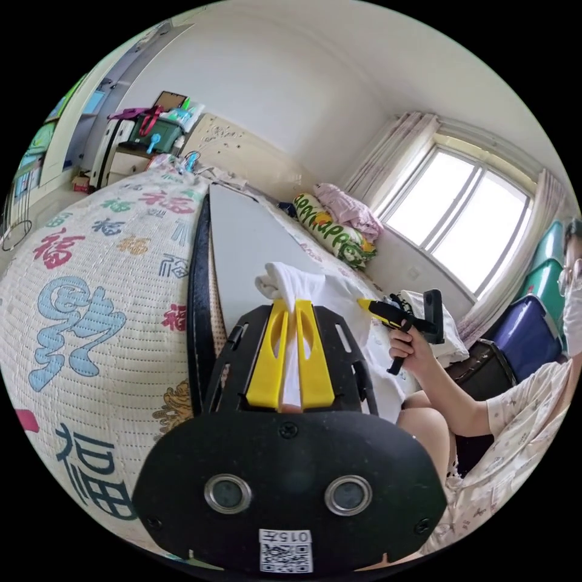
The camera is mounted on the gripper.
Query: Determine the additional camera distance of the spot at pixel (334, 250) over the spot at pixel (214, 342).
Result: Approximately 6.2 feet.
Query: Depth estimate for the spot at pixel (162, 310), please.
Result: Approximately 1.1 feet.
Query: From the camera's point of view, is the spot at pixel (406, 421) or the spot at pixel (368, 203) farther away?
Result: The spot at pixel (368, 203).
